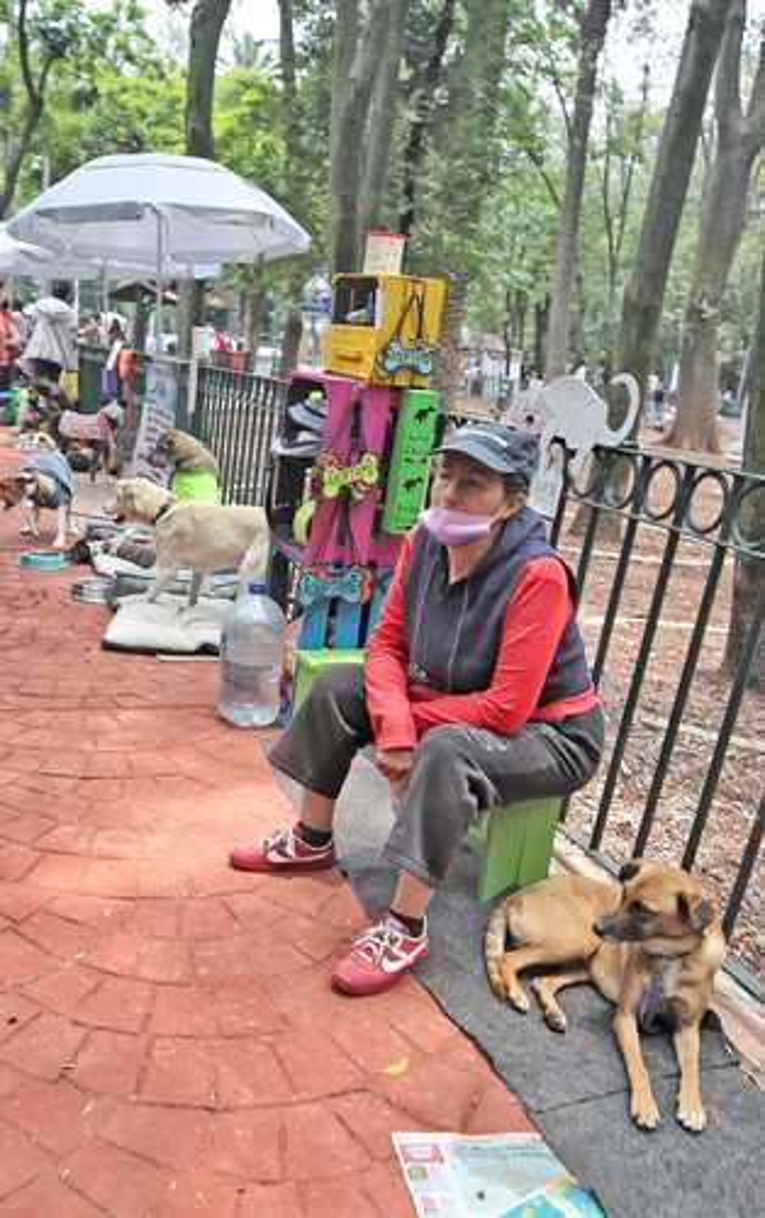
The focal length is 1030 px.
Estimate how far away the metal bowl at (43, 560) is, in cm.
702.7
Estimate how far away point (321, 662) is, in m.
4.238
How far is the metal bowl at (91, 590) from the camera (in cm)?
642.2
